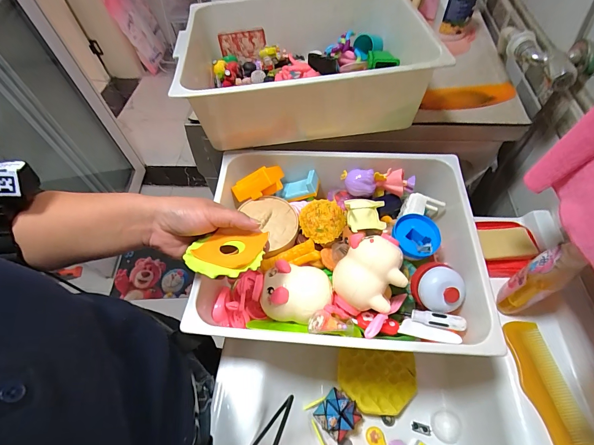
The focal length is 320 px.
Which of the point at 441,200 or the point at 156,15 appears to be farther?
the point at 156,15

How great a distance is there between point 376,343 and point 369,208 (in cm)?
19.1

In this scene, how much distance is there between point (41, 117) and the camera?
3.819ft

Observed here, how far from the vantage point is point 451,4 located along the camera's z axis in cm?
58.6

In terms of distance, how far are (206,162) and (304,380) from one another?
1.449ft

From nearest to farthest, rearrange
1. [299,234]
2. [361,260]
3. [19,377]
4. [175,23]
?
[19,377], [361,260], [299,234], [175,23]

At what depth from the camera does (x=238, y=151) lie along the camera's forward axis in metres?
0.507

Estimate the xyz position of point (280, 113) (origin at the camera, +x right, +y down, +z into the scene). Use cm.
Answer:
(-2.3, -15.2, 44.6)

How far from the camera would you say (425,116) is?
0.518m

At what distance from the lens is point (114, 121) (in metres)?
1.639

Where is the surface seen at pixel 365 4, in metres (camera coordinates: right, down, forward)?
(0.124, -0.397, 0.580)

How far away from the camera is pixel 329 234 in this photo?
1.558 ft

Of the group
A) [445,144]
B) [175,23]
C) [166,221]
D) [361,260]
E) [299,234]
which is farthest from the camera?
[175,23]

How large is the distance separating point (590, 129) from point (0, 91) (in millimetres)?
1463

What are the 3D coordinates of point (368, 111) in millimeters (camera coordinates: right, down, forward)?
(104, -163, 466)

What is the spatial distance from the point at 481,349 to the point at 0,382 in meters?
0.395

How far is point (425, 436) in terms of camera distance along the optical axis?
497mm

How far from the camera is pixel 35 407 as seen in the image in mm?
163

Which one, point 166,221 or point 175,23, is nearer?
point 166,221

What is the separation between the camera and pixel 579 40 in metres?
0.457

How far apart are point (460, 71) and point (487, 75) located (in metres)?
0.051

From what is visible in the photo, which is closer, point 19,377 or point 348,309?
point 19,377

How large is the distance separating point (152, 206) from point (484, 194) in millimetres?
654
